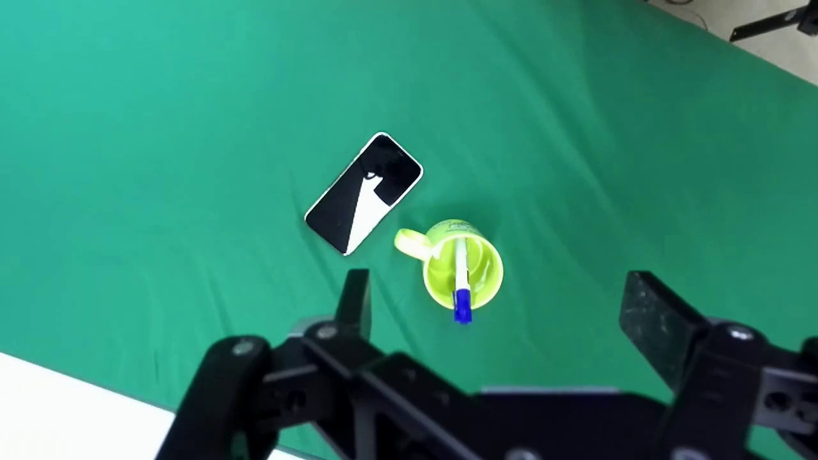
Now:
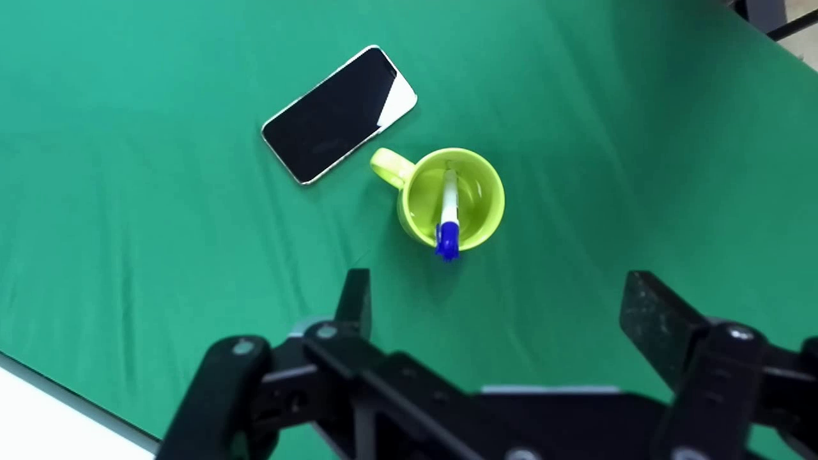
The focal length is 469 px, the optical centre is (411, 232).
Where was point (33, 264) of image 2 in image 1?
[164, 342]
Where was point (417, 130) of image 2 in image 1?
[427, 196]
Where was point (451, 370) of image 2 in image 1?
[480, 370]
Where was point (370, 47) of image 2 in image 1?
[378, 134]
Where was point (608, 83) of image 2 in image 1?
[586, 124]
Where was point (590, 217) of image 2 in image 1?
[580, 240]
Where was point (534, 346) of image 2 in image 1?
[543, 344]
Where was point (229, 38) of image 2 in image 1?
[263, 149]
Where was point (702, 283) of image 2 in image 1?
[679, 276]
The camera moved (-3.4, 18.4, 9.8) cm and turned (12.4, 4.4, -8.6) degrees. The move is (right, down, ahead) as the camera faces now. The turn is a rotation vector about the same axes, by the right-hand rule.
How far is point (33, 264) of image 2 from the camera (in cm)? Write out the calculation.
Same point in image 1: (164, 342)
Lens distortion: small
Without the rotation = (164, 342) rotated by (-12.4, -4.4, 8.6) degrees = (72, 417)
Shift in y = 417 - 264 = 153 px
Pixels from centre = 417 - 232 = 185 px
Depth = (focal length × move down - pixels from centre × move ahead) / shift = (469 × 18.4 - 185 × 9.8) / 153 = (8629.6 - 1813) / 153 = 6816.6 / 153 = 44.6 cm
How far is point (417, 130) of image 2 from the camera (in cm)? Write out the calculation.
Same point in image 1: (427, 196)
Lens distortion: small
Without the rotation = (427, 196) rotated by (-12.4, -4.4, 8.6) degrees = (389, 298)
Shift in y = 298 - 130 = 168 px
Pixels from centre = 298 - 232 = 66 px
Depth = (focal length × move down - pixels from centre × move ahead) / shift = (469 × 18.4 - 66 × 9.8) / 168 = (8629.6 - 646.8) / 168 = 7982.8 / 168 = 47.5 cm
